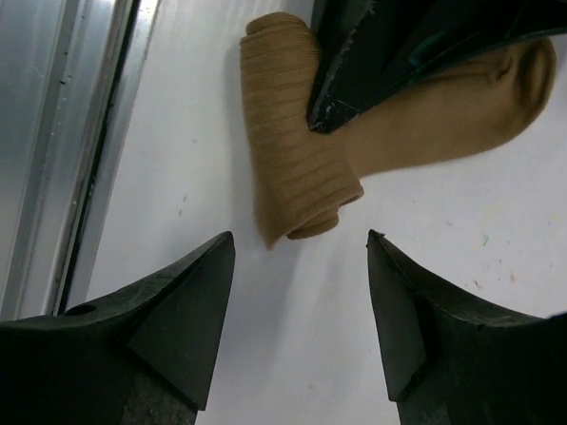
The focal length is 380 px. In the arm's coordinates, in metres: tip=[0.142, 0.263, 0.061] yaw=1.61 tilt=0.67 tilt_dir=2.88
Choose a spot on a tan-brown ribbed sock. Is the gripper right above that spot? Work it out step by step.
Tan-brown ribbed sock: pixel (470, 108)
Spot straight below the gripper: (293, 231)
Error right in the image: about 0.105 m
Error up in the image: about 0.051 m
Image right, in the arm's axes = (cos(yaw), sin(yaw)) = (cos(1.61), sin(1.61)) = (-0.039, 0.999)
Image up, in the arm's axes = (-sin(yaw), cos(yaw)) = (-0.999, -0.039)
Move = error right * image right + error up * image up = 0.105 * (-0.039, 0.999) + 0.051 * (-0.999, -0.039) = (-0.055, 0.103) m
New position = tip + move = (0.142, 0.263) + (-0.055, 0.103) = (0.087, 0.366) m
Length of the move = sqrt((-0.055)^2 + 0.103^2) = 0.117 m
Lined up (within 0.02 m)? 0.117 >= 0.02, so no
